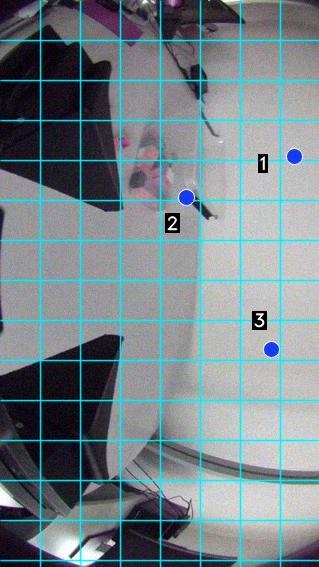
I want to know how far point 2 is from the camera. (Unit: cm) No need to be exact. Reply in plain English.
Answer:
From the lens, point 2 is about 39 cm away.
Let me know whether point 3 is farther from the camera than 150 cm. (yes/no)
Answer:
no
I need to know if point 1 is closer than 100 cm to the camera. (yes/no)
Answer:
yes
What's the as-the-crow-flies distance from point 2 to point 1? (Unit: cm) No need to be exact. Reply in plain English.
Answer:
From point 2 to point 1 it is 59 cm.
